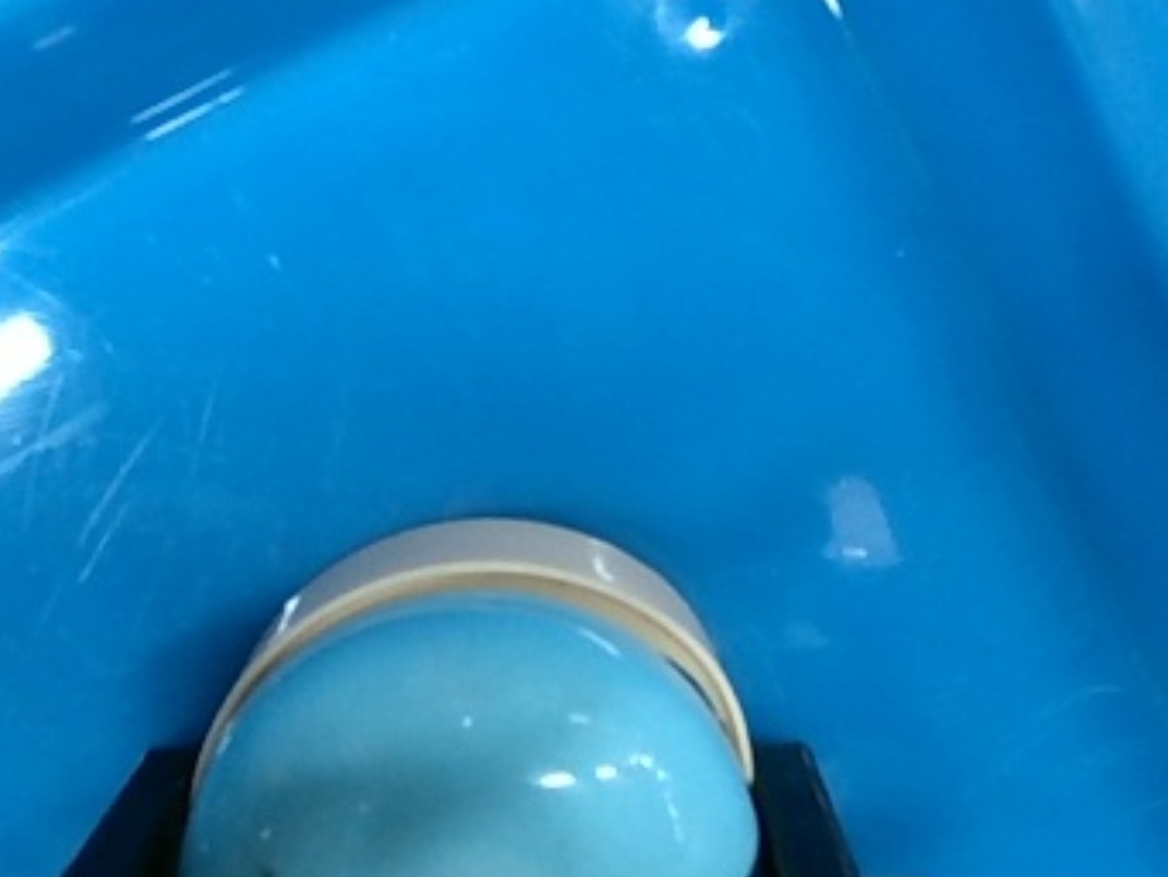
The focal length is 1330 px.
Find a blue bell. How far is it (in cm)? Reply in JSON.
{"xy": [474, 868], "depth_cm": 11.4}
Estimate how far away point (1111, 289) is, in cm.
12.8
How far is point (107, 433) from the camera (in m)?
0.149
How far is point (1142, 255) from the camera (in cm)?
12.2
